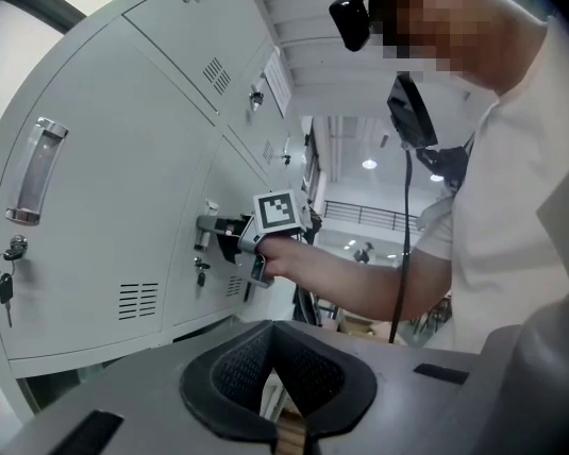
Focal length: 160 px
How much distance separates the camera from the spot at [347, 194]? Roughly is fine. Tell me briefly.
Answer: 6690 millimeters.
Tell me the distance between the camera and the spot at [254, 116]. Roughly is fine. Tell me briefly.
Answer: About 416 millimeters from the camera.
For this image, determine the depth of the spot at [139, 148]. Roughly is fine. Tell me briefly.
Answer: Looks like 163 millimeters.
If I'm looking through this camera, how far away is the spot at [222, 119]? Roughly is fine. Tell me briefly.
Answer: Depth: 306 millimeters.
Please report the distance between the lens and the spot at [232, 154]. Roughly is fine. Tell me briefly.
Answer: I'd estimate 360 millimeters.
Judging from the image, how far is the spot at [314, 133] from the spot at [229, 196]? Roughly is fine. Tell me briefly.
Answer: approx 5214 millimeters
